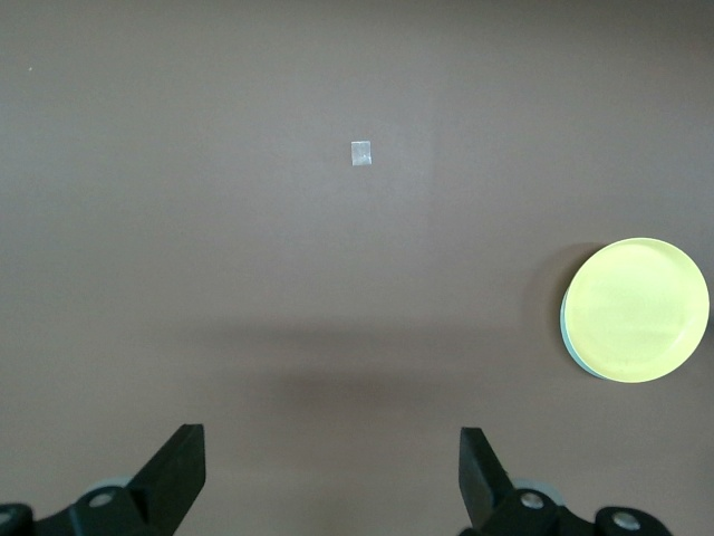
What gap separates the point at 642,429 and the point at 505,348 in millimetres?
227

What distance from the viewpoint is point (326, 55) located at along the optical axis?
52.9cm

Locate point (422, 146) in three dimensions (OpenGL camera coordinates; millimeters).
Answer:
(78, 159, -544)

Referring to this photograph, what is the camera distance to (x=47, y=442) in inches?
22.58

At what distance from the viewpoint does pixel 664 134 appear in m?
0.55

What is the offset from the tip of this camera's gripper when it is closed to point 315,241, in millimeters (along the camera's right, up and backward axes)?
(-48, 102, -390)

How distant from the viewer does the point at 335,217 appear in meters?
0.55

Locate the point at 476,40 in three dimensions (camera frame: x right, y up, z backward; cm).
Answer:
(14.4, 28.6, -53.0)

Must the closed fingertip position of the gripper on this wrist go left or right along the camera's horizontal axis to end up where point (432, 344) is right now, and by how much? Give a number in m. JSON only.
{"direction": "right", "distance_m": 0.105}

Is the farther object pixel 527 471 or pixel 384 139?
pixel 527 471

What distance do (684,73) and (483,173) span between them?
0.28 m

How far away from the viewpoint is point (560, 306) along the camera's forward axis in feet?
1.88

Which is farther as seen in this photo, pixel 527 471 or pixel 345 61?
pixel 527 471

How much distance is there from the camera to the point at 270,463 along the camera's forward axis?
0.58 m

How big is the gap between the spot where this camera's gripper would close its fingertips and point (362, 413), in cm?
43.4

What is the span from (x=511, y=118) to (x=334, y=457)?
499mm

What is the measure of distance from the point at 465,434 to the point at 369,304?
0.43 meters

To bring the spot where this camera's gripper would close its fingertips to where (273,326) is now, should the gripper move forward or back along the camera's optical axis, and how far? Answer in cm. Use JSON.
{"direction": "forward", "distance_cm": 40.1}

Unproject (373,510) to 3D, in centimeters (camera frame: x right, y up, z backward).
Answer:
(1.7, -32.7, -59.1)

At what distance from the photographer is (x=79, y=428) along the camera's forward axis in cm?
57.3

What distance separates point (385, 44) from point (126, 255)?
1.379ft

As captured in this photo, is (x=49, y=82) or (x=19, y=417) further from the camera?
(x=19, y=417)

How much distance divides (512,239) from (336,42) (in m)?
0.33

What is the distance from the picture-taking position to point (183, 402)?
1.876 feet

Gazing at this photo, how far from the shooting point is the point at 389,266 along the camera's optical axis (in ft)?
1.84
